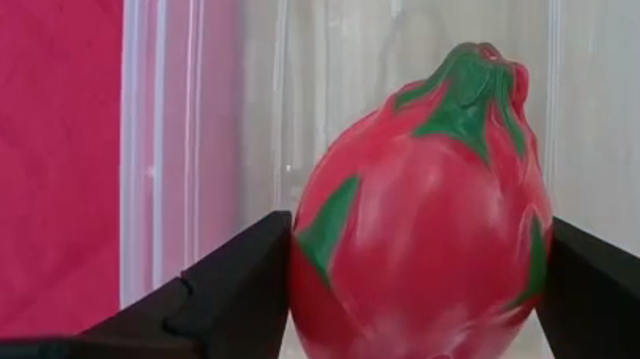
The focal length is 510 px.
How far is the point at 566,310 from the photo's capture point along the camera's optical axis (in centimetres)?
8.5

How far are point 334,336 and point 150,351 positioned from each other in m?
0.038

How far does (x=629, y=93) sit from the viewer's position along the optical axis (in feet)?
0.464

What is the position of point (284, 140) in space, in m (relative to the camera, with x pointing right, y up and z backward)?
(-0.010, 0.012, -0.156)

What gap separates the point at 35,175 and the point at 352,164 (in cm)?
12.3

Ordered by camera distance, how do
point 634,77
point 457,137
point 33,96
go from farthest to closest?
point 33,96
point 634,77
point 457,137

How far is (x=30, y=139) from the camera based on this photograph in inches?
6.47

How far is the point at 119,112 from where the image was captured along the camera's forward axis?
16.0 centimetres

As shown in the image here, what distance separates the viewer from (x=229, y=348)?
0.070 metres

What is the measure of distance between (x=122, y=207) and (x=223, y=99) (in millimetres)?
45

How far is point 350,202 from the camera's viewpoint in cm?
8.0

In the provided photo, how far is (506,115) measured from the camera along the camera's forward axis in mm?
80

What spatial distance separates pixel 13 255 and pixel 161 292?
0.118m

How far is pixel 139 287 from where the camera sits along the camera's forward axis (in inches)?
6.40

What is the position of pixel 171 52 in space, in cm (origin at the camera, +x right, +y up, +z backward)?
(-4.4, 3.8, -15.7)

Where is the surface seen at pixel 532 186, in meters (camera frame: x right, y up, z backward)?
(0.035, -0.001, -0.082)

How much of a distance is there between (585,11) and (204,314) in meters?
0.137

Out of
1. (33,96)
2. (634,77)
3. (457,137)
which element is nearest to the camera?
(457,137)

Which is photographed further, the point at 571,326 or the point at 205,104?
the point at 205,104

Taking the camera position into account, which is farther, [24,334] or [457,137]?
[24,334]

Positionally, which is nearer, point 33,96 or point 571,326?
point 571,326

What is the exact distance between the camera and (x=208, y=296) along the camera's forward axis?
0.235 ft

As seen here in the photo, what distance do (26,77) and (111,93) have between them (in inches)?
1.08
